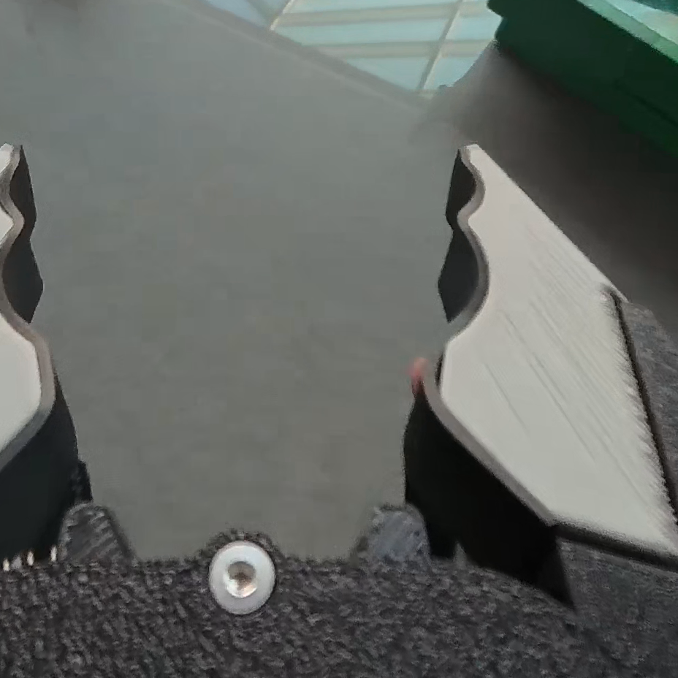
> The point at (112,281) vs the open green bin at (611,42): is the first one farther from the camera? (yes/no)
no
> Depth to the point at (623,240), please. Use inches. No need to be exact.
11 in
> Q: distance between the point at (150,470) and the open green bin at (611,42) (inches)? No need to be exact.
10 in
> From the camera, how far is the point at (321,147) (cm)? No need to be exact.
25 cm
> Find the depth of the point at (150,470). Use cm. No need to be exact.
19 cm
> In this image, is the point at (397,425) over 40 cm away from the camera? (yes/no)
no
